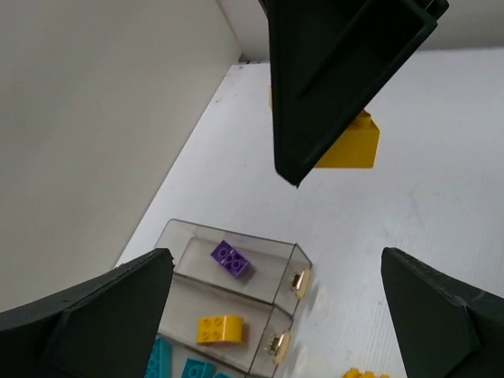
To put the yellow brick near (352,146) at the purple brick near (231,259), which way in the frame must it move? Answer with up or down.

Down.

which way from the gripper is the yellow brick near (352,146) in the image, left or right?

Right.

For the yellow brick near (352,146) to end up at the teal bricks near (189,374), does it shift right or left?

Left.

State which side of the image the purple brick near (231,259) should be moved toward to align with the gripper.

Right.

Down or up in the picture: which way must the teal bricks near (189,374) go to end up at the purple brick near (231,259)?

Up.

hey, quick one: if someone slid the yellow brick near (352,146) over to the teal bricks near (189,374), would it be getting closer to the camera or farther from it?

Farther.

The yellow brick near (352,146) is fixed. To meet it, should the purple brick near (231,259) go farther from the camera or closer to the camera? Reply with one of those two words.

Closer.

